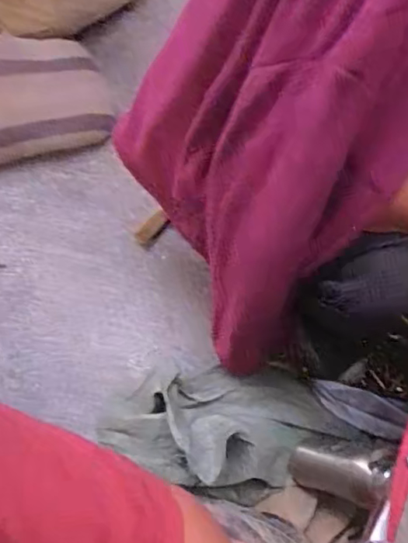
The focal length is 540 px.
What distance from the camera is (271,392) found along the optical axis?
0.934 meters

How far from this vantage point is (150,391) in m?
0.976

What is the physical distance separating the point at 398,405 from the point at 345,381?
0.376ft

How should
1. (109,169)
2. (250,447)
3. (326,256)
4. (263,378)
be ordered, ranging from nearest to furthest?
(326,256) < (250,447) < (263,378) < (109,169)

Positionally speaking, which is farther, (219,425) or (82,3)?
(82,3)

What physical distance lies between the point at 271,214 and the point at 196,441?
1.280 ft

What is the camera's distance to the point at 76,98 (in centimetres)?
129.2

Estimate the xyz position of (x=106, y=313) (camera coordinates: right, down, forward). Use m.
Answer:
(-0.192, 0.095, 1.131)

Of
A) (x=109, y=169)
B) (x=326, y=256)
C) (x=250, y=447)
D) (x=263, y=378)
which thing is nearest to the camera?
(x=326, y=256)

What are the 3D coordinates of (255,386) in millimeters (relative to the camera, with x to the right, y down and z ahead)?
(91, 208, 937)

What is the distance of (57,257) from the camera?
1189mm

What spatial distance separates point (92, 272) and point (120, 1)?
0.693 m

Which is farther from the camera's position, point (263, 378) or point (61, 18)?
point (61, 18)

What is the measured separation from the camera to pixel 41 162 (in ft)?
4.252

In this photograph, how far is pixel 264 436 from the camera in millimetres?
900

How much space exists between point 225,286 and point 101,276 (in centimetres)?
41.2

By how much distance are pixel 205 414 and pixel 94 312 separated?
0.350 metres

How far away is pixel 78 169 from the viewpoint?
1290 mm

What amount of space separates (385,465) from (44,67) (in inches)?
42.03

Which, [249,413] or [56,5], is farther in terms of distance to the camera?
[56,5]

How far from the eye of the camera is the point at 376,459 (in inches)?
27.12

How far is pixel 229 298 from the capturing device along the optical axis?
0.841 meters

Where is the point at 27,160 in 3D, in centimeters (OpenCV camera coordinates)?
(-37.3, -22.5, 128.5)
